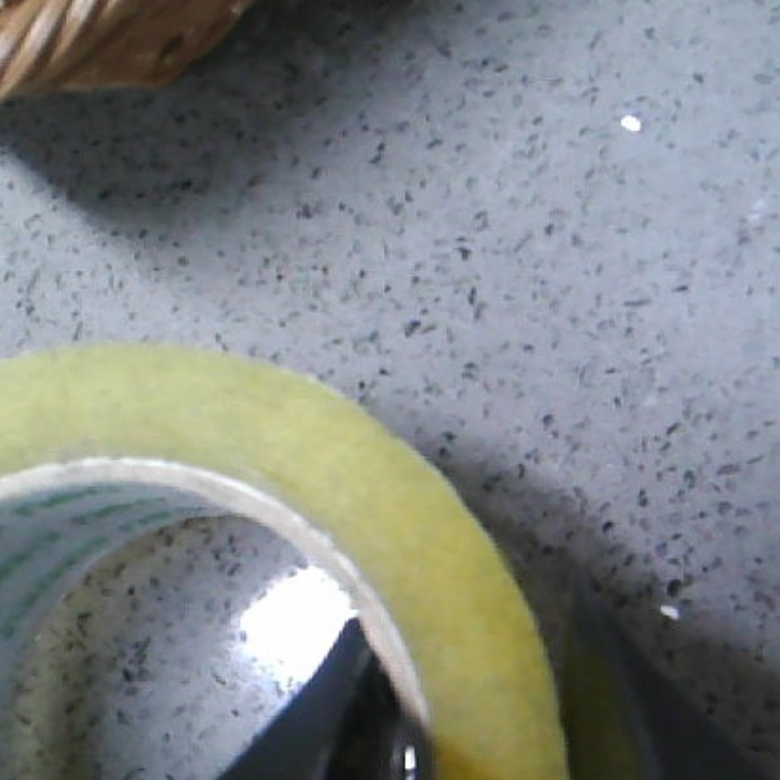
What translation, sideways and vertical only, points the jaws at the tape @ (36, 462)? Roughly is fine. 5 cm left and 3 cm up to line up with the tape @ (36, 462).
